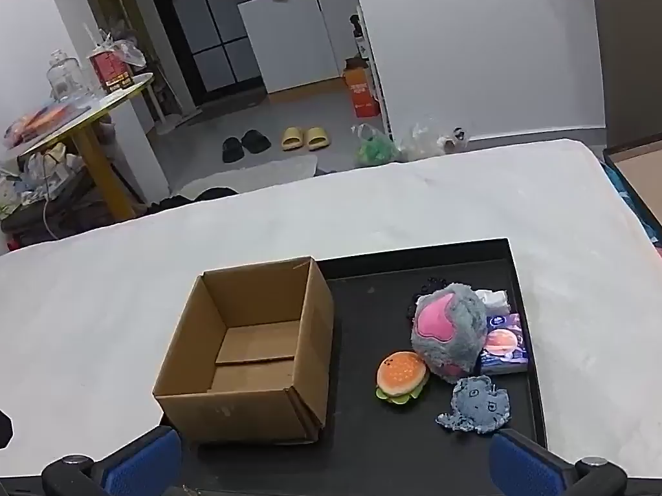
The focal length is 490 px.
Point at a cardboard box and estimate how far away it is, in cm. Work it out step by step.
Pixel: (246, 365)
Edge pixels: (168, 350), (330, 350)
Size in pixels = 330 − 168 = 162 px
Physical size ≈ 18.4 cm
Distance from the camera = focal length × physical size ÷ size in pixels = 490 × 18.4 ÷ 162 = 55.7 cm
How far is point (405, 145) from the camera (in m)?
1.72
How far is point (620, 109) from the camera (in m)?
0.75
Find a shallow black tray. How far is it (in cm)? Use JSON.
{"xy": [379, 455], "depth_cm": 46.3}
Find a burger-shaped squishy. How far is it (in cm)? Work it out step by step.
Pixel: (401, 374)
Edge pixels: (378, 369), (425, 384)
Size in pixels = √((425 − 378)² + (384 − 369)²) = 49 px
Physical size ≈ 5.2 cm
Distance from the camera = focal length × physical size ÷ size in pixels = 490 × 5.2 ÷ 49 = 52.0 cm
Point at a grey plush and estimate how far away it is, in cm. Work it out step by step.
Pixel: (451, 359)
Edge pixels: (440, 376), (458, 283)
Size in pixels = √((458 − 440)² + (376 − 283)²) = 95 px
Physical size ≈ 9.9 cm
Distance from the camera = focal length × physical size ÷ size in pixels = 490 × 9.9 ÷ 95 = 51.1 cm
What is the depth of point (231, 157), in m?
2.35
